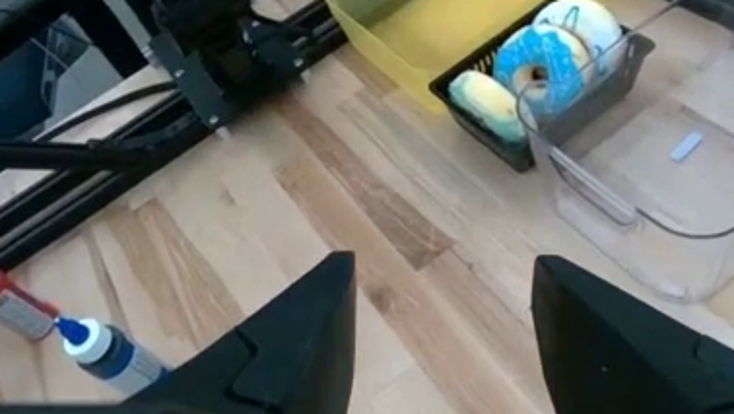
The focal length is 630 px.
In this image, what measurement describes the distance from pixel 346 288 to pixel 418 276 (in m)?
0.42

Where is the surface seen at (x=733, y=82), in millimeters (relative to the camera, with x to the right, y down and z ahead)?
(311, -105, 519)

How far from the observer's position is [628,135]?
52.2 centimetres

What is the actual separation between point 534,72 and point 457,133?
0.09 meters

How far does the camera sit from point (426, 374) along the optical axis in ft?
1.51

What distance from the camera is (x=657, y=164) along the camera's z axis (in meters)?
0.50

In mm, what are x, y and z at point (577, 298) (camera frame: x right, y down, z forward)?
(29, 12, 87)

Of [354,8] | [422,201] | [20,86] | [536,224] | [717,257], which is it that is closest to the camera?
[717,257]

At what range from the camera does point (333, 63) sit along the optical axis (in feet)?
2.26

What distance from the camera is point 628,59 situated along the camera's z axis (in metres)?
0.51

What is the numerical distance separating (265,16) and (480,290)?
1.535ft

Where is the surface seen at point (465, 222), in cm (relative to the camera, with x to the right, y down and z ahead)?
(8.1, 1.2, 52.3)

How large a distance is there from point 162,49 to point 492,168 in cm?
43.6

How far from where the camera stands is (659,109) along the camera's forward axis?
0.53 m

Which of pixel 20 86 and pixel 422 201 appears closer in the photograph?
pixel 422 201

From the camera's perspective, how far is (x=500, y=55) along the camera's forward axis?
1.778 ft

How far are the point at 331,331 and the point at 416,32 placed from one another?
0.62m

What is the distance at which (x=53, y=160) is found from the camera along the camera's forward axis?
1.981 feet

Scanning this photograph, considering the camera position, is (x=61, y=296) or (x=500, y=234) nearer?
(x=500, y=234)

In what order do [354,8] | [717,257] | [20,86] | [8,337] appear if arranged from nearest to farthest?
[717,257] → [8,337] → [354,8] → [20,86]

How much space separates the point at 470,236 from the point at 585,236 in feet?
0.29

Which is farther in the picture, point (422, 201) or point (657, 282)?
point (422, 201)

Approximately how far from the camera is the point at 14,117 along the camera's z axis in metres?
1.48
